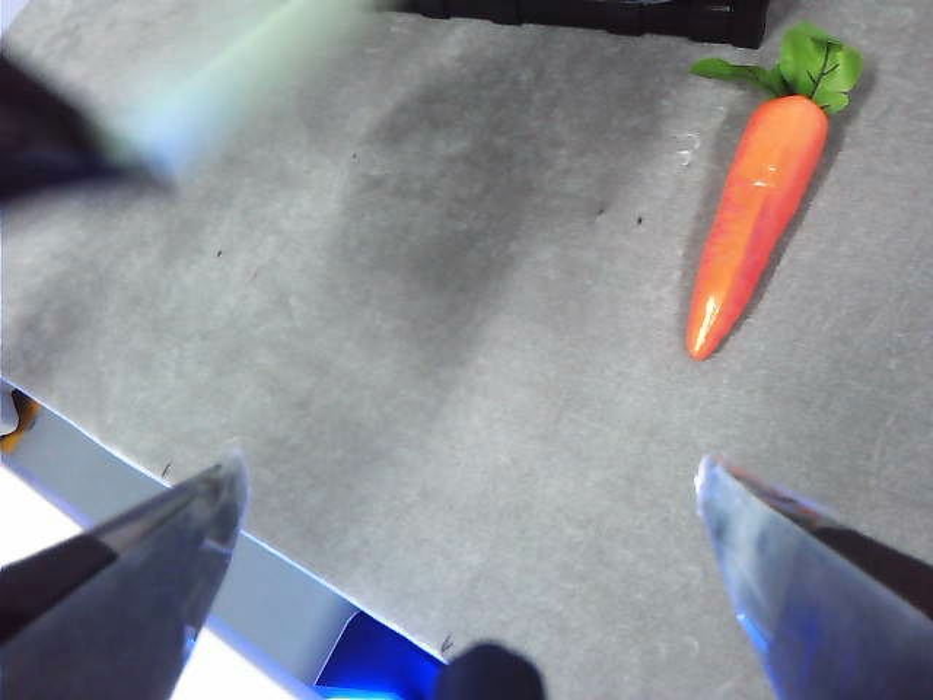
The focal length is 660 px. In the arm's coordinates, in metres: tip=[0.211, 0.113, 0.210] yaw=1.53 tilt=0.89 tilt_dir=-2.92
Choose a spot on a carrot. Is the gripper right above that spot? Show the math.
Carrot: pixel (758, 219)
Where the gripper would land: (604, 597)
Gap right in the image: about 0.092 m
Gap up in the image: about 0.167 m
Image right, in the arm's axes = (cos(yaw), sin(yaw)) = (cos(1.53), sin(1.53)) = (0.041, 0.999)
Image up, in the arm's axes = (-sin(yaw), cos(yaw)) = (-0.999, 0.041)
Move = gap right * image right + gap up * image up = 0.092 * (0.041, 0.999) + 0.167 * (-0.999, 0.041) = (-0.163, 0.099) m
Target = tip + move = (0.211, 0.113) + (-0.163, 0.099) = (0.048, 0.212) m
Length of the move = sqrt((-0.163)^2 + 0.099^2) = 0.191 m
Lined up (within 0.02 m)? 0.191 >= 0.02, so no
